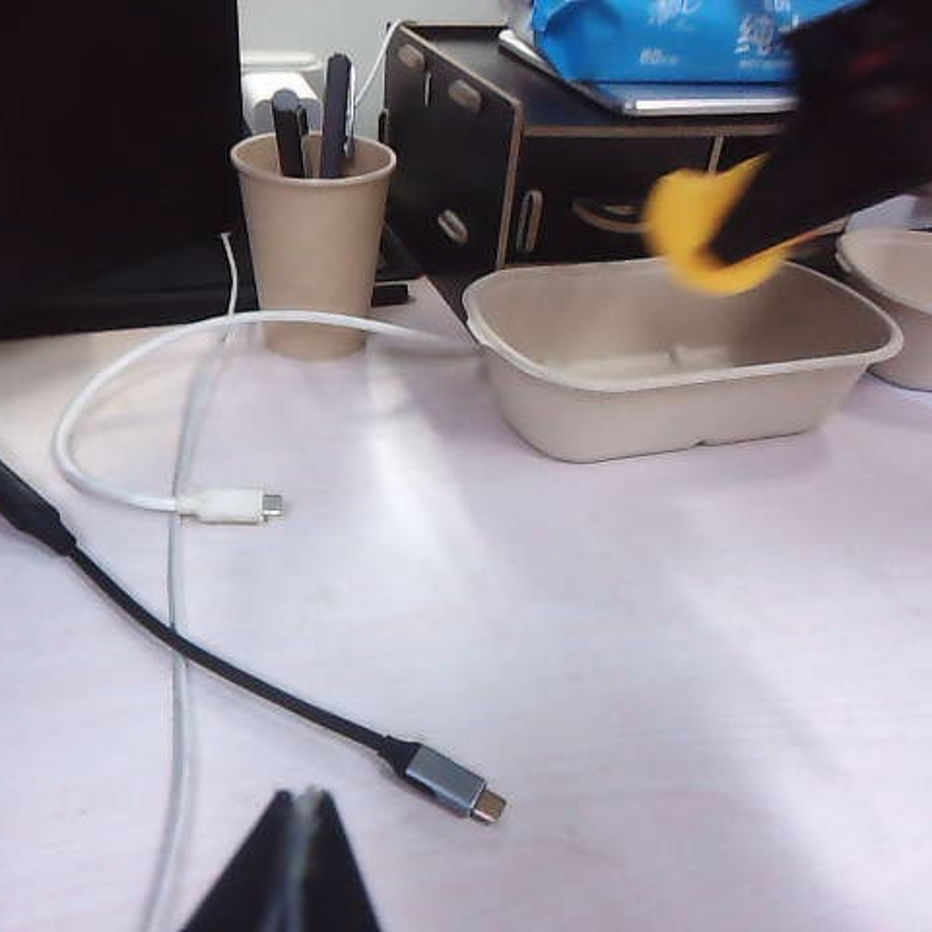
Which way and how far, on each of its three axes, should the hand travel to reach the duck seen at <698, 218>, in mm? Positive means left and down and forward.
(-116, -4, 259)
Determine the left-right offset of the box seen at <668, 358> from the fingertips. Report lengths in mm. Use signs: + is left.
-147
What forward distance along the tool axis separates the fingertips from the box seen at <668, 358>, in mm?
359
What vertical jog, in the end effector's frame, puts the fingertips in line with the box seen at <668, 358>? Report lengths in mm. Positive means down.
90
